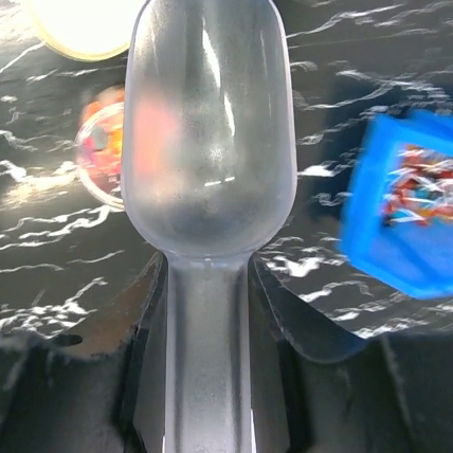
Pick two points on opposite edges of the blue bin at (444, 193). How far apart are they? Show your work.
True size: about 17.1 cm
Endpoints: (444, 116), (444, 294)
Apparent size = 294 - 116 = 178 px
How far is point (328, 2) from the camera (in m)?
0.34
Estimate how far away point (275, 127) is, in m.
0.13
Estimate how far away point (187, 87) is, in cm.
12.1
